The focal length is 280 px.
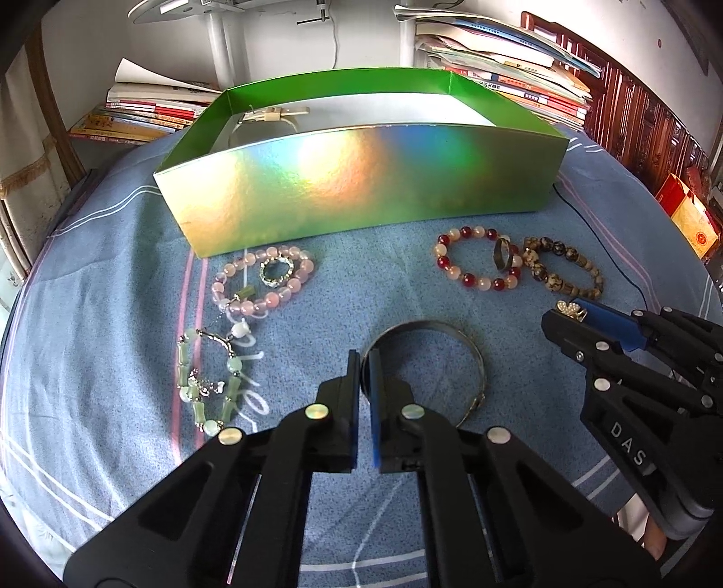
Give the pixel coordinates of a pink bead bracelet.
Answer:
(266,280)

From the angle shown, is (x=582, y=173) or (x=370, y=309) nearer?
(x=370, y=309)

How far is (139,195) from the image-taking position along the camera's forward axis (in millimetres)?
221

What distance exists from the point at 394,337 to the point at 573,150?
1.266ft

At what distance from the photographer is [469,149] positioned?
140 mm

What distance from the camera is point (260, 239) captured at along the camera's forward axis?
16.6 centimetres

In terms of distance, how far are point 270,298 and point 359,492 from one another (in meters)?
0.106

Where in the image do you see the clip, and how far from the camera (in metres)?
[571, 310], 0.128 metres

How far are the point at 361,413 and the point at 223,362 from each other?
7.4cm

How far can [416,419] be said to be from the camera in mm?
71

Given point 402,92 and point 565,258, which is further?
point 402,92

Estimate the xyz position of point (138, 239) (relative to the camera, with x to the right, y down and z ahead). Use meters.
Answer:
(-0.190, -0.041, 0.179)

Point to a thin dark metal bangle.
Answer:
[470,353]

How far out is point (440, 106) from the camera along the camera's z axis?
11.28 inches

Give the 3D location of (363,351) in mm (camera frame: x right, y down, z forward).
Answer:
(1, 31, 133)

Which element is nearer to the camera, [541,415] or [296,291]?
[541,415]

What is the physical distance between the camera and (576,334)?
105 millimetres

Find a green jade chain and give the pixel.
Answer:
(203, 380)

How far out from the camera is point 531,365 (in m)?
0.123

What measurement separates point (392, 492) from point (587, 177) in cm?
38.3

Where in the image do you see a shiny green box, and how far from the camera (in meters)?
(361, 190), 0.153 meters

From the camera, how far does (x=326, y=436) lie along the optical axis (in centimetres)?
7.0
